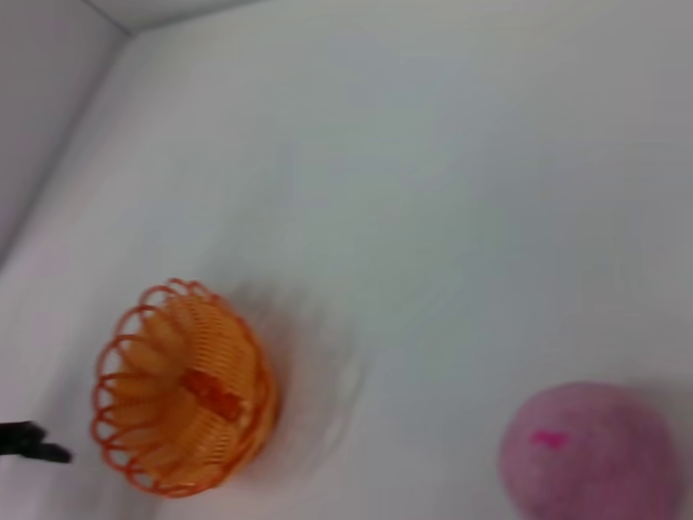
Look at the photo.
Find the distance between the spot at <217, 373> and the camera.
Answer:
17.1 in from the camera.
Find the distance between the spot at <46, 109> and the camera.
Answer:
32.4 in from the camera.
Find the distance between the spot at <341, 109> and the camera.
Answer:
19.4 in from the camera.
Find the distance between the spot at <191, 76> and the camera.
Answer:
27.5 in from the camera.
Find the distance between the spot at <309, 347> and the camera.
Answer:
16.0 in from the camera.
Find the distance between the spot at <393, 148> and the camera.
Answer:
17.2 in from the camera.
